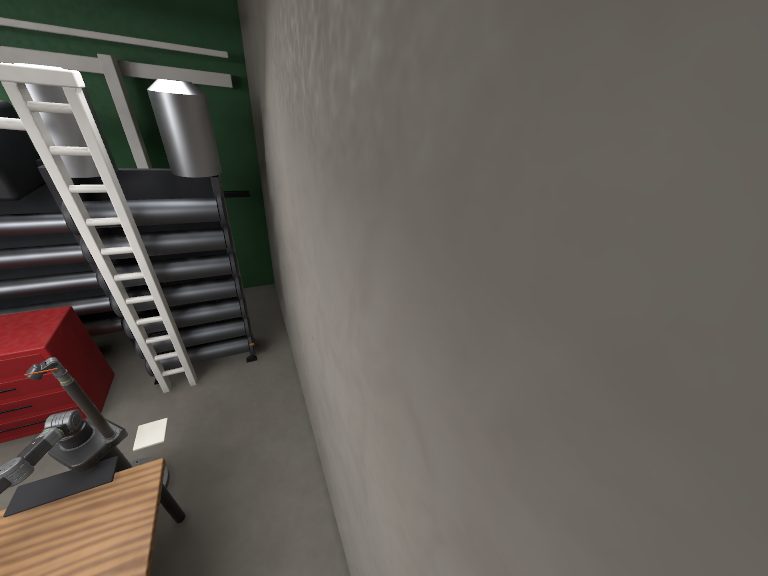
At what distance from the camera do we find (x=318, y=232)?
1224mm

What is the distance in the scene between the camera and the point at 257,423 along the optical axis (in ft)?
9.297

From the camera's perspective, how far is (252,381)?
3221mm

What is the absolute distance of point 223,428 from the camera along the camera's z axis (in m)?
2.760

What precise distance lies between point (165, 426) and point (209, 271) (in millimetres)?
1294

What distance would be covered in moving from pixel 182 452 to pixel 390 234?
3086mm

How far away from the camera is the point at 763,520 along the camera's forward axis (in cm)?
18.6

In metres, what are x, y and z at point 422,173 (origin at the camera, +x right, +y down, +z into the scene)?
(0.063, -0.187, 0.468)

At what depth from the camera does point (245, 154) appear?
3.644m

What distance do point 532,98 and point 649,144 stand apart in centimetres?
11.9

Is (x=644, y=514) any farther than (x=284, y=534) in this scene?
No

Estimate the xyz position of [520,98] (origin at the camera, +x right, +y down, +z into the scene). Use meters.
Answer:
(0.139, -0.193, 0.292)

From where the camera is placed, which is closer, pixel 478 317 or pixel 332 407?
pixel 478 317

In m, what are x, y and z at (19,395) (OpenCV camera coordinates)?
(-2.933, 0.865, 2.307)

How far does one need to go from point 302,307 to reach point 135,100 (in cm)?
303.0

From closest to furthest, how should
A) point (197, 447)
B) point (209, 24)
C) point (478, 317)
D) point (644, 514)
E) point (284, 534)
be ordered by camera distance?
point (644, 514)
point (478, 317)
point (284, 534)
point (197, 447)
point (209, 24)

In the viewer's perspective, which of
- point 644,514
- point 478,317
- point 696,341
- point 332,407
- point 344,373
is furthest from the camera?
point 332,407

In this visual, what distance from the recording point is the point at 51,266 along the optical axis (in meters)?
2.851

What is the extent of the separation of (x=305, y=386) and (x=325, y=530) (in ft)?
3.698

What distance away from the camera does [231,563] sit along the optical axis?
6.568 feet

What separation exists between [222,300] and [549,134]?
3.576 meters

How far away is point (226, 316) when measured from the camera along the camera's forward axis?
2971 millimetres
